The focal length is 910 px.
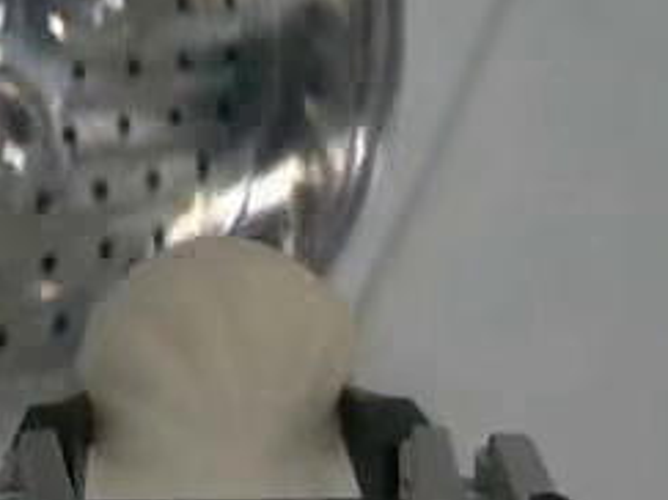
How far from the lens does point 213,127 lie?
1.190 ft

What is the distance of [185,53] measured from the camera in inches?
14.26

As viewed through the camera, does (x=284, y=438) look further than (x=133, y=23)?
No

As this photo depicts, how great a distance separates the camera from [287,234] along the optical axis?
0.332 meters

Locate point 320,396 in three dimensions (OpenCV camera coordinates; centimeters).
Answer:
(-0.4, 3.5, 21.9)

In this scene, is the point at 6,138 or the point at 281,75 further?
the point at 281,75

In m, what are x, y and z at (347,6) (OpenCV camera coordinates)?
(0.005, -0.096, 0.359)

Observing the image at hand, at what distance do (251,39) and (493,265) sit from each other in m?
0.238

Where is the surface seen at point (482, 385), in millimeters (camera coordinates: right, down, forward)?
(78, 73, 515)

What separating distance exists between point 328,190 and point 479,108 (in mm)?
348

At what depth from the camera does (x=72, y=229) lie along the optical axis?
13.05 inches

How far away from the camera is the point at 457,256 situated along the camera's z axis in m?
0.576

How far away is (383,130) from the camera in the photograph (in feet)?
1.131

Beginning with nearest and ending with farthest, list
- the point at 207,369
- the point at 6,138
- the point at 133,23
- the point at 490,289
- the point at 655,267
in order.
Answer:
the point at 207,369
the point at 6,138
the point at 133,23
the point at 655,267
the point at 490,289

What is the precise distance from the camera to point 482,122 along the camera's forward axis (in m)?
0.642

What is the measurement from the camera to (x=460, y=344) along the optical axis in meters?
0.541

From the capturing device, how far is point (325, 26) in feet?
1.190

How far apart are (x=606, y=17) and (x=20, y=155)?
425 mm

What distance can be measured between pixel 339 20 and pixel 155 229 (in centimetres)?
11.0

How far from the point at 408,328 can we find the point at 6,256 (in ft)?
1.019

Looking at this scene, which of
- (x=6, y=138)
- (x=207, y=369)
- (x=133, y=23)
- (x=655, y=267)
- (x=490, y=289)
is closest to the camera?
(x=207, y=369)

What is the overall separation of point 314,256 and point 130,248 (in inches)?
3.00

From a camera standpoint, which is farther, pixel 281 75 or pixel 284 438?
pixel 281 75
